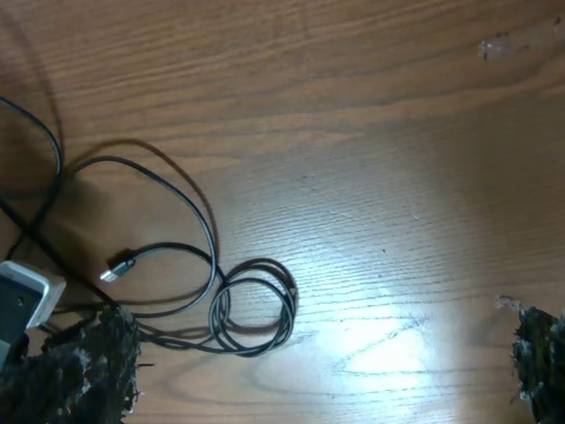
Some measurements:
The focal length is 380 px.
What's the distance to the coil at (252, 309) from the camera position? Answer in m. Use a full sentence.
The z-distance from the camera to the coil at (252, 309) is 0.380 m.
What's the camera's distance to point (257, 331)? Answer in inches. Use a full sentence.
The z-distance from the camera to point (257, 331) is 15.2 in.
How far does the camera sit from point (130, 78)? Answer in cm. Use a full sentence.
Point (130, 78) appears at a camera distance of 33.5 cm.
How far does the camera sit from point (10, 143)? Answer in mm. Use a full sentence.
Seen from the camera, point (10, 143) lies at a depth of 371 mm.
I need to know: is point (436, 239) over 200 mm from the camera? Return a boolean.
true
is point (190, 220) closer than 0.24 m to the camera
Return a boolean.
false
